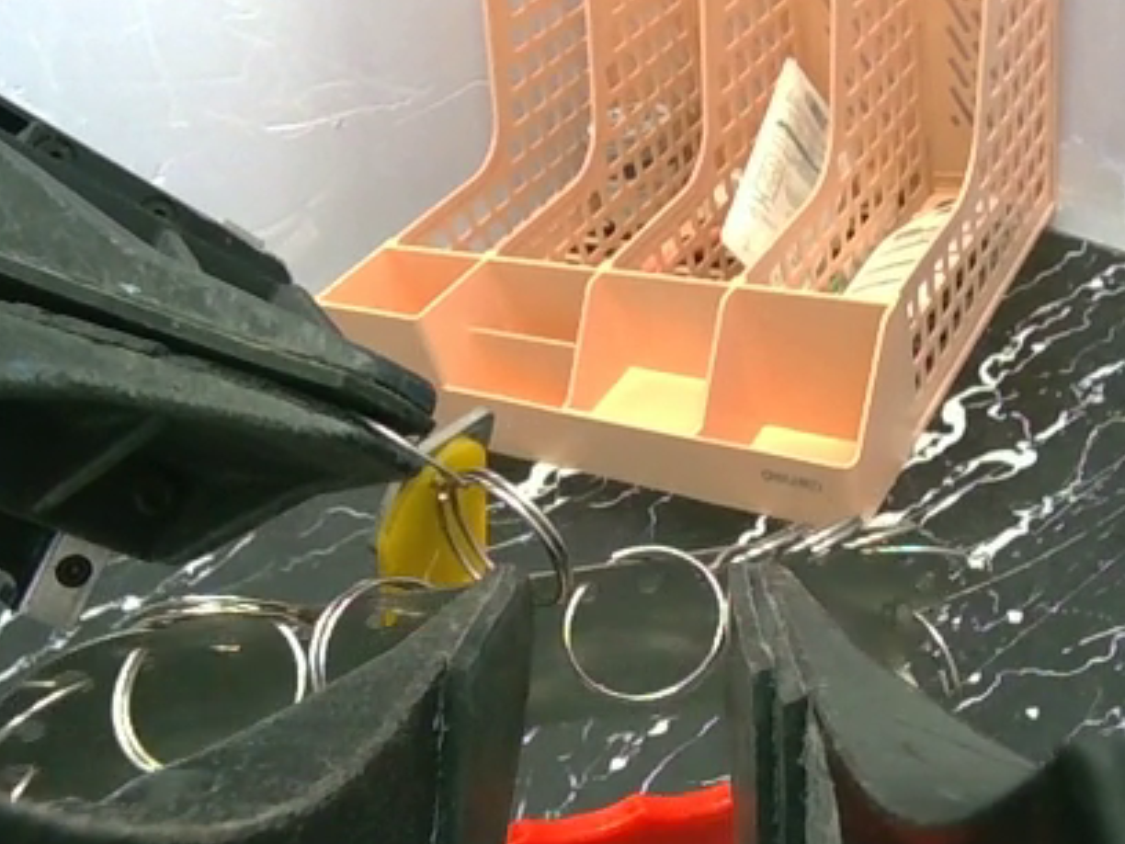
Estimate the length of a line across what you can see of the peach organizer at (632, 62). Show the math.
Real size ≈ 37.0 cm
Edges: (486, 22), (1052, 208)
Apparent size = √((1052 - 486)² + (208 - 22)²) = 596 px
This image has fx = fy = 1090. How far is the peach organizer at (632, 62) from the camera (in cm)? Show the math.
Depth = focal length · real size / apparent size = 1090 · 37.0 / 596 = 67.7 cm
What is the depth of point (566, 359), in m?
0.57
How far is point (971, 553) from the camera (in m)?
0.48
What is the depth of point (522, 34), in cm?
69.0
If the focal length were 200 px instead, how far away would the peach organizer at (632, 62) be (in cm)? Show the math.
Depth = focal length · real size / apparent size = 200 · 37.0 / 596 = 12.4 cm
